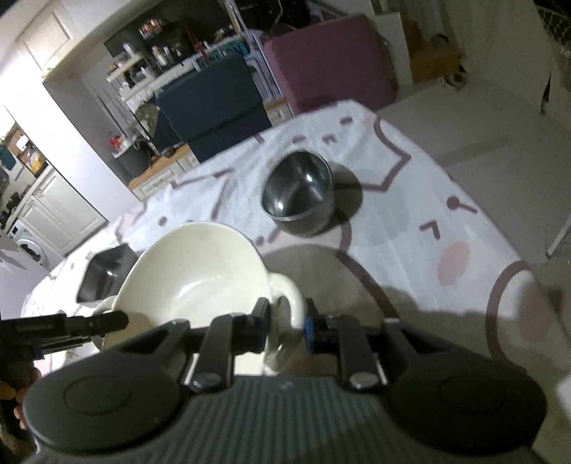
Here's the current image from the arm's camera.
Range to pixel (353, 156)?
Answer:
35 cm.
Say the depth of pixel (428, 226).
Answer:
24 cm.
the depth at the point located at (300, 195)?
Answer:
34 cm.
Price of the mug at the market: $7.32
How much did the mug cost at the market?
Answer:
The mug cost $7.32 at the market.
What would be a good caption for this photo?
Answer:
A gripper closes in on a pale cup on a patterned tablecloth.
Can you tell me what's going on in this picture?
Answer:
A black gripper reaches toward a large pale cup on a table covered with a patterned cloth, with a dark metallic cup nearby and a kitchen area in the background.
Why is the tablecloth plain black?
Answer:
It isn't; it's pale with a dark pattern.
